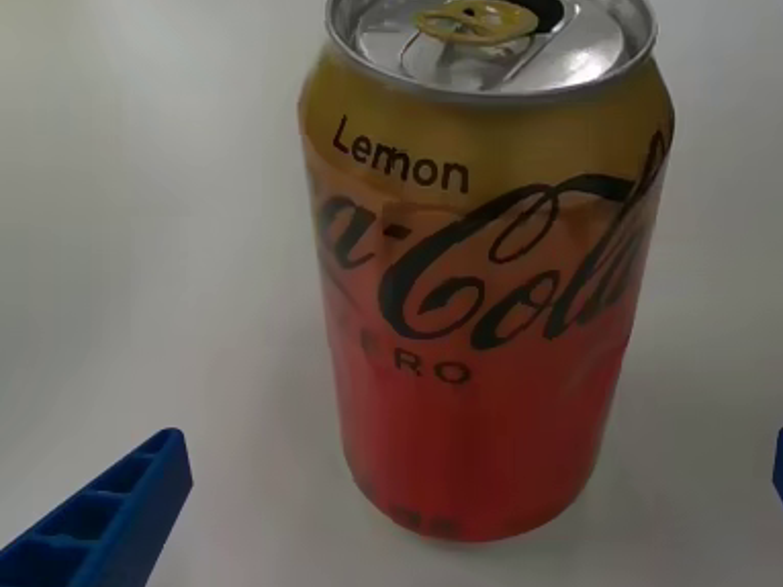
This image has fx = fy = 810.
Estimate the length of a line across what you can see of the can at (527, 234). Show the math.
Physical span: about 6.0 cm
Edge pixels: (320, 262), (652, 218)
Span in pixels = sqrt((652 - 320)^2 + (262 - 218)^2) = 335 px
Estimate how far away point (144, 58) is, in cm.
35.7
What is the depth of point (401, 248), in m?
0.13
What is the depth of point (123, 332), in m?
0.23
